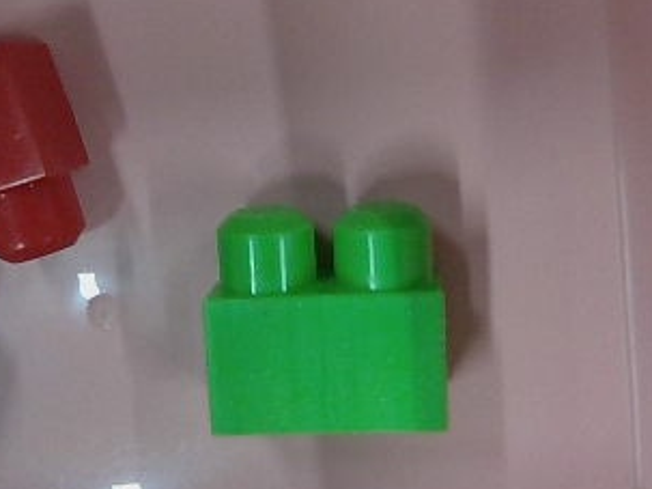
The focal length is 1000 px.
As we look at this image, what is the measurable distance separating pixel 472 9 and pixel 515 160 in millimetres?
44

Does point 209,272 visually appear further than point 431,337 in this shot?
Yes

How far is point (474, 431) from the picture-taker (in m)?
0.30

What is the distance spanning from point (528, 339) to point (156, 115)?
0.413 ft

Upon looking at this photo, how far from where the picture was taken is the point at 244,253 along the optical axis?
0.27 meters

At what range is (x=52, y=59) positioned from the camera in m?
0.28

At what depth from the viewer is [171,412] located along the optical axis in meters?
0.31

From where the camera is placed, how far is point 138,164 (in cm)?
29.2

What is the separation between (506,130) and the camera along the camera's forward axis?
0.28 metres

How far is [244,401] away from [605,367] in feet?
0.35

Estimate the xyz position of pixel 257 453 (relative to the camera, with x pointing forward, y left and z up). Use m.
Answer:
(0.309, 0.021, -0.063)

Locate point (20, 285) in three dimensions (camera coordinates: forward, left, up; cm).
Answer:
(30.4, 9.2, -1.2)

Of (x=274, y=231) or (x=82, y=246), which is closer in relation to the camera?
(x=274, y=231)

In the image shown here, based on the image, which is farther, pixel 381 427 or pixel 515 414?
pixel 515 414

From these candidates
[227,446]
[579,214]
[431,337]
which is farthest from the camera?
[227,446]

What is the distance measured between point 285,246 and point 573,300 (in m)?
0.09

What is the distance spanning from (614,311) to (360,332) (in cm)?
7.8

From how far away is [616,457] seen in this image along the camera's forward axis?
298 mm

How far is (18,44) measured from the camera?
0.27m

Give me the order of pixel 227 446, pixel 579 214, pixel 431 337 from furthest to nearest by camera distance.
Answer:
pixel 227 446, pixel 579 214, pixel 431 337

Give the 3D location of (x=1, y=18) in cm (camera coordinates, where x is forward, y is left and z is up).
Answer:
(28.5, 9.4, 6.6)

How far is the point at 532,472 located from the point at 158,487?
0.373 ft

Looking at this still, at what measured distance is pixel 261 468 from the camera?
310 mm
